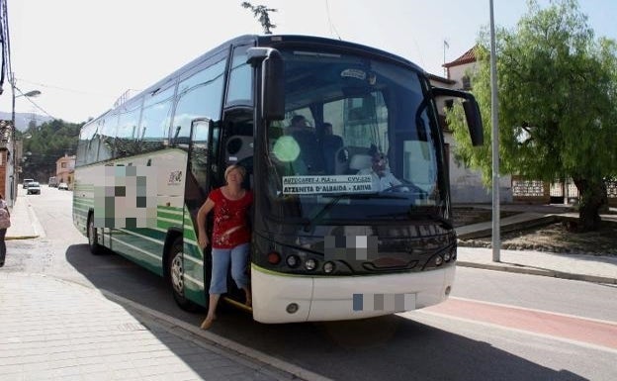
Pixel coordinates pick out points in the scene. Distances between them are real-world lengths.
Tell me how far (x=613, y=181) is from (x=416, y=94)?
48.1ft

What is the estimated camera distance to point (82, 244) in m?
14.6

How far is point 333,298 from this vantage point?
4777 millimetres

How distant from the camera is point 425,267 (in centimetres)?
522

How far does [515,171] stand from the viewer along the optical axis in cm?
1673

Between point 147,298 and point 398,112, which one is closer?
point 398,112

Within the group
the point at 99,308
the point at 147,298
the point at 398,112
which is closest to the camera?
the point at 398,112

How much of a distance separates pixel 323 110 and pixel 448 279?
2.15 metres

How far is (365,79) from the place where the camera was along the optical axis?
5469 mm

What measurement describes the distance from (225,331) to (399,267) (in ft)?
7.09

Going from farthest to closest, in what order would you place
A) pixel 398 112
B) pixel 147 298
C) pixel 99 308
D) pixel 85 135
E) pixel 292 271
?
pixel 85 135
pixel 147 298
pixel 99 308
pixel 398 112
pixel 292 271

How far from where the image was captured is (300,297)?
4715 millimetres

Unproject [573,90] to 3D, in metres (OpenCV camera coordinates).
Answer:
(7.56, -2.84, 15.43)

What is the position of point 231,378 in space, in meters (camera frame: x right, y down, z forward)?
(-0.61, 1.51, 4.34)

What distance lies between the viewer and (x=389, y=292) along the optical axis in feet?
16.3

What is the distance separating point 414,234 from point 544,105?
12308 mm

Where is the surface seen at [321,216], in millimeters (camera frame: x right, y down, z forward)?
(118, 228, 4805)

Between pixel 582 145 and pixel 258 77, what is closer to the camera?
pixel 258 77

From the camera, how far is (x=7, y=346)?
16.1ft

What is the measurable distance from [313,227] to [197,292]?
201cm

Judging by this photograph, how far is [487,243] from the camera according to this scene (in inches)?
627

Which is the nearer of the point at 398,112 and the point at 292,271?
the point at 292,271

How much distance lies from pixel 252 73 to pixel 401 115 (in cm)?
157
